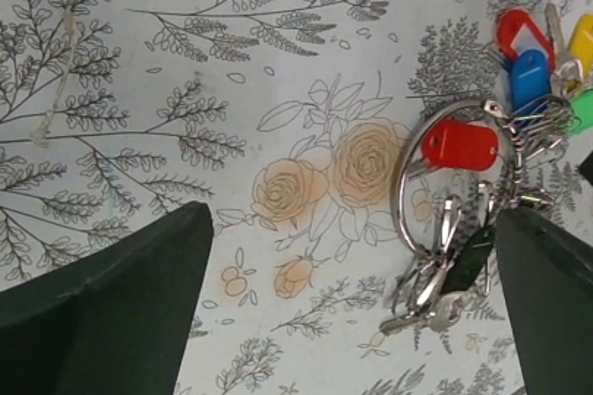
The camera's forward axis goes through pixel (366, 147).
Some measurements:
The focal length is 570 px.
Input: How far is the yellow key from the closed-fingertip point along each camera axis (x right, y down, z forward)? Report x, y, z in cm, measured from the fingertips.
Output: [12.8, -8.1, 16.8]
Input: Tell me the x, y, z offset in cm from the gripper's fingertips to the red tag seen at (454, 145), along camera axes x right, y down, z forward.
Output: [4.6, -1.9, 12.1]
